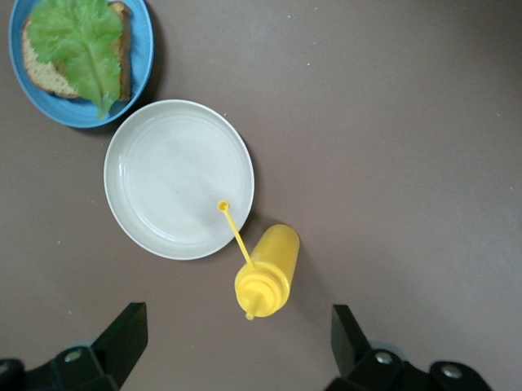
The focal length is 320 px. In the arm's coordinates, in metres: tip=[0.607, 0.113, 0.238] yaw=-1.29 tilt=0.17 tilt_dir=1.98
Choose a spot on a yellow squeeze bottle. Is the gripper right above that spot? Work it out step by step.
Yellow squeeze bottle: at (263, 280)
Spot straight below the gripper: (283, 218)
Error right in the picture ≈ -0.003 m
Error up in the picture ≈ -0.022 m
Picture right, in the arm's axes = (cos(yaw), sin(yaw)) = (cos(-1.29), sin(-1.29)) = (0.277, -0.961)
Picture up, in the arm's axes = (-sin(yaw), cos(yaw)) = (0.961, 0.277)
Move = error right × picture right + error up × picture up = -0.003 × (0.277, -0.961) + (-0.022) × (0.961, 0.277) = (-0.022, -0.003) m
New position = tip + move = (0.607, 0.113) + (-0.022, -0.003) = (0.585, 0.110) m
Distance to move = √((-0.022)² + (-0.003)²) = 0.022 m
Lined up (within 0.02 m)? 0.022 ≥ 0.02, so no
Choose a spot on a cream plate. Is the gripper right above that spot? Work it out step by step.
Cream plate: at (176, 159)
Spot straight below the gripper: (283, 218)
Error right in the picture ≈ -0.136 m
Error up in the picture ≈ 0.076 m
Picture right, in the arm's axes = (cos(yaw), sin(yaw)) = (cos(-1.29), sin(-1.29)) = (0.277, -0.961)
Picture up, in the arm's axes = (-sin(yaw), cos(yaw)) = (0.961, 0.277)
Move = error right × picture right + error up × picture up = -0.136 × (0.277, -0.961) + 0.076 × (0.961, 0.277) = (0.035, 0.152) m
New position = tip + move = (0.607, 0.113) + (0.035, 0.152) = (0.642, 0.265) m
Distance to move = √(0.035² + 0.152²) = 0.156 m
Lined up (within 0.02 m)? 0.156 ≥ 0.02, so no
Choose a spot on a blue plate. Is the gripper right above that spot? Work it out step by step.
Blue plate: at (75, 113)
Spot straight below the gripper: (283, 218)
Error right in the picture ≈ -0.271 m
Error up in the picture ≈ 0.138 m
Picture right, in the arm's axes = (cos(yaw), sin(yaw)) = (cos(-1.29), sin(-1.29)) = (0.277, -0.961)
Picture up, in the arm's axes = (-sin(yaw), cos(yaw)) = (0.961, 0.277)
Move = error right × picture right + error up × picture up = -0.271 × (0.277, -0.961) + 0.138 × (0.961, 0.277) = (0.058, 0.299) m
New position = tip + move = (0.607, 0.113) + (0.058, 0.299) = (0.665, 0.412) m
Distance to move = √(0.058² + 0.299²) = 0.305 m
Lined up (within 0.02 m)? 0.305 ≥ 0.02, so no
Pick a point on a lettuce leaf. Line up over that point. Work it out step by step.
Lettuce leaf: at (75, 34)
Spot straight below the gripper: (283, 218)
Error right in the picture ≈ -0.241 m
Error up in the picture ≈ 0.225 m
Picture right, in the arm's axes = (cos(yaw), sin(yaw)) = (cos(-1.29), sin(-1.29)) = (0.277, -0.961)
Picture up, in the arm's axes = (-sin(yaw), cos(yaw)) = (0.961, 0.277)
Move = error right × picture right + error up × picture up = -0.241 × (0.277, -0.961) + 0.225 × (0.961, 0.277) = (0.149, 0.294) m
New position = tip + move = (0.607, 0.113) + (0.149, 0.294) = (0.756, 0.407) m
Distance to move = √(0.149² + 0.294²) = 0.330 m
Already lined up (within 0.02 m)? 0.330 ≥ 0.02, so no
